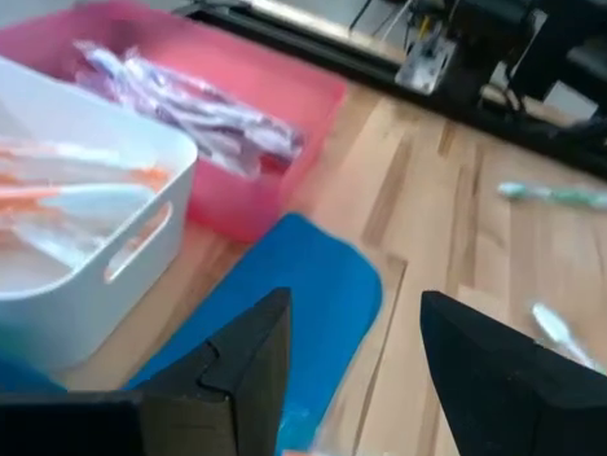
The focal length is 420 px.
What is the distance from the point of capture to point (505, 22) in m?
0.44

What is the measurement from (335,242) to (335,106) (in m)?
0.12

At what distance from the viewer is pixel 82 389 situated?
0.22 metres

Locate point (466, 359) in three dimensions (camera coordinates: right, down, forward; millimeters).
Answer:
(31, 25, 79)

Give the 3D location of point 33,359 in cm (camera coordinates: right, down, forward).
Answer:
(-13.0, 6.4, 20.5)

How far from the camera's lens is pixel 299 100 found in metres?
0.41

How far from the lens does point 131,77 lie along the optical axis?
38.2 centimetres

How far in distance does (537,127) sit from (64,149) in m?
0.52

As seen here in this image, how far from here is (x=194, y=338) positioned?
0.25 m

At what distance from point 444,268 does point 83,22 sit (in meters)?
0.40

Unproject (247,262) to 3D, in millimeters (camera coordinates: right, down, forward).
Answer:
(-39, 24, 299)

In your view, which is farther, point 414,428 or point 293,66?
point 293,66

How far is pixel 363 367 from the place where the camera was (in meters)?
0.26

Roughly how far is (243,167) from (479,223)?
226 mm

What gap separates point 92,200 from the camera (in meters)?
0.24

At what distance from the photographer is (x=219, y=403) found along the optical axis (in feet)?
0.18

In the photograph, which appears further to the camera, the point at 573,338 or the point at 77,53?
the point at 77,53

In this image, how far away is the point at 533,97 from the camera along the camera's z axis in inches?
30.40

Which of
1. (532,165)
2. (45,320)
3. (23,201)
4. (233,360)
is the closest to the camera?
(233,360)

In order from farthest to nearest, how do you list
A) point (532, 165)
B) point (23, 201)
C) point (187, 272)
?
point (532, 165) → point (187, 272) → point (23, 201)

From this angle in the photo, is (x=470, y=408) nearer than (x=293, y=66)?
Yes

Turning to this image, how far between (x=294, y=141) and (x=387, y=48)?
13.51 inches

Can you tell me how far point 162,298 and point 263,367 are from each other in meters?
0.21
